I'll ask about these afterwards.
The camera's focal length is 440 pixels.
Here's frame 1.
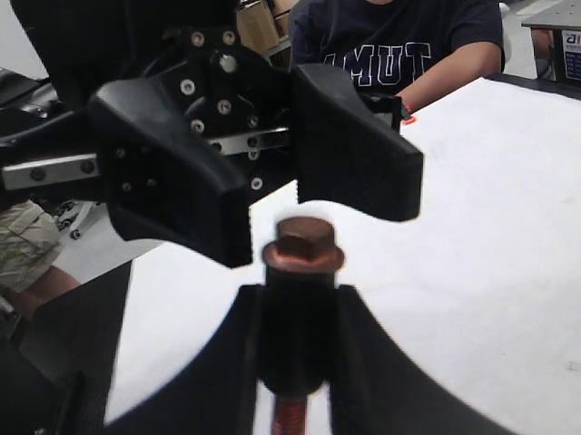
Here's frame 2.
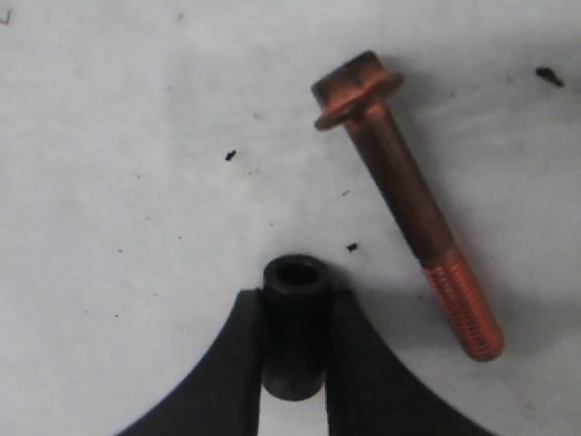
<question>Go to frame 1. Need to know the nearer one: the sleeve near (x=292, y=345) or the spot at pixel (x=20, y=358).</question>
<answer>The sleeve near (x=292, y=345).</answer>
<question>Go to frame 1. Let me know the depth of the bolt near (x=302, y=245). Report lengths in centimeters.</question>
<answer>~10.2 cm.</answer>
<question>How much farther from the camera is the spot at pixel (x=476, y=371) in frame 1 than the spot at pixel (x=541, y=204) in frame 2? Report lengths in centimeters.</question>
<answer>21.1 cm.</answer>
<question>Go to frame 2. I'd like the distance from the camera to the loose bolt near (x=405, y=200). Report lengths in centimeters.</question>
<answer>~8.9 cm.</answer>
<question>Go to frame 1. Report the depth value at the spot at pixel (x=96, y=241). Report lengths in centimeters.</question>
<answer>~285.2 cm.</answer>
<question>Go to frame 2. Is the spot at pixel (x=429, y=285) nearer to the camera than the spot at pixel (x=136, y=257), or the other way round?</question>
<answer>The spot at pixel (x=429, y=285).</answer>
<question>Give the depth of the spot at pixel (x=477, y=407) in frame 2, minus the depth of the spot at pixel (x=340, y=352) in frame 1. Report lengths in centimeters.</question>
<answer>2.3 cm.</answer>
